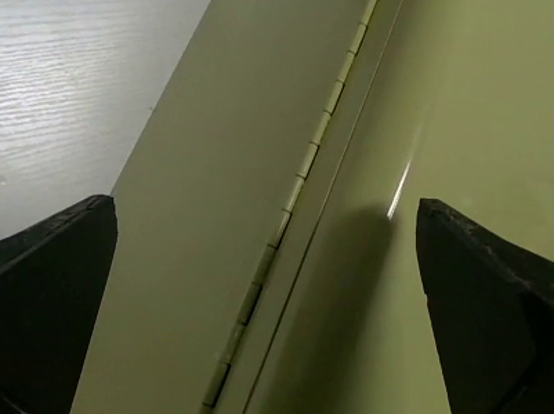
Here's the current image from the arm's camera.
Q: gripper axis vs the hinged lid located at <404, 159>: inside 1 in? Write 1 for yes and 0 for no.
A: 0
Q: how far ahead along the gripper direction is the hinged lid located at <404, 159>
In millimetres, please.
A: 18
